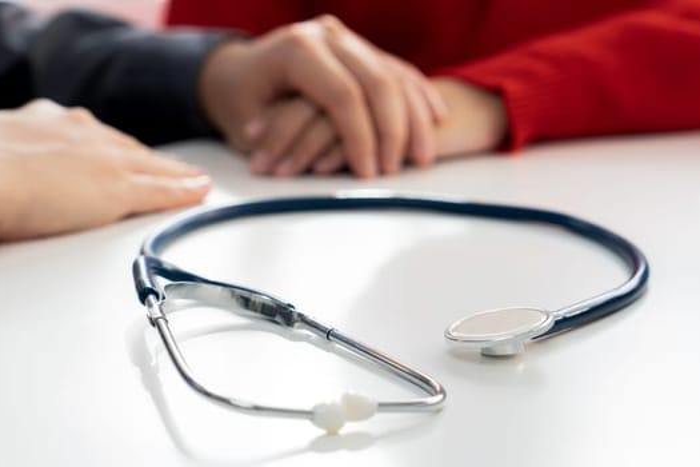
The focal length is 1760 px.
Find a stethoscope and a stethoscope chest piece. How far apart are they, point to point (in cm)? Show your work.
Stethoscope: pixel (282, 312), depth: about 88.9 cm
Stethoscope chest piece: pixel (500, 330), depth: about 85.8 cm
Difference in the image plane: about 10.9 cm
Depth difference = 88.9 - 85.8 = 3.1 cm
Total distance = sqrt(difference in the image plane^2 + depth difference^2) = sqrt(10.9^2 + 3.1^2) = 11.3 cm
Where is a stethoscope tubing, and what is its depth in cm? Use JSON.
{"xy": [442, 207], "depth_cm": 113.6}
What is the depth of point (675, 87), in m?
1.411
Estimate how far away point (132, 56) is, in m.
1.456
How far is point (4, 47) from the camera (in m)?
1.566
